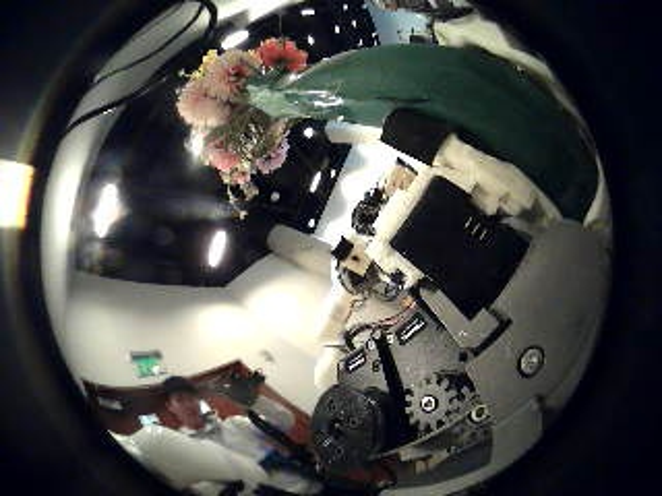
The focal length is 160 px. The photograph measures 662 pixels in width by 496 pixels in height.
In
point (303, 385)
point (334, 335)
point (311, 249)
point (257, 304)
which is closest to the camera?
point (334, 335)

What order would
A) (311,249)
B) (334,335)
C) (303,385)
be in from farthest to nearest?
1. (311,249)
2. (303,385)
3. (334,335)

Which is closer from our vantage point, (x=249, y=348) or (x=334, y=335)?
(x=334, y=335)

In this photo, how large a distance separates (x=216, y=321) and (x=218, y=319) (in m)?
0.062

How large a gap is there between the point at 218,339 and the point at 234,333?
0.257 meters

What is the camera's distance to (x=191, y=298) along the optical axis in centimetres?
184.1

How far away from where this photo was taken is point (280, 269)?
127.61 inches

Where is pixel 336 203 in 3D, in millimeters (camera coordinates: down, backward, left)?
(-1355, -5115, -329)

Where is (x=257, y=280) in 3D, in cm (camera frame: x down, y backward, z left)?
(70.3, -288.6, 134.8)

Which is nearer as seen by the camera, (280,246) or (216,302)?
(216,302)

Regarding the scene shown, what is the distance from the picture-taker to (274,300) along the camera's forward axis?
251.9cm

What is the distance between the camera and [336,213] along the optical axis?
499.4 cm

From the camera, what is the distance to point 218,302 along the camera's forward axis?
210.0 cm

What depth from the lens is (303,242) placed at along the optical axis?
3.215m

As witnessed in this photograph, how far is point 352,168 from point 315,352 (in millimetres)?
5538

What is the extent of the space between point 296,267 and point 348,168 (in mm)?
4099

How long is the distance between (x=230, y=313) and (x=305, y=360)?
1289 mm

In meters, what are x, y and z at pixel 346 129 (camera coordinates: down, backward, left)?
(-3.371, -3.913, -0.592)

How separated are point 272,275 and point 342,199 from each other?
11.016 ft

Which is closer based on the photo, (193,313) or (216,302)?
(193,313)

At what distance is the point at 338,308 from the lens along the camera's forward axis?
0.415 metres

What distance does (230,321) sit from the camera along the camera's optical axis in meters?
1.841

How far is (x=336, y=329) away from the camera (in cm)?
42.0
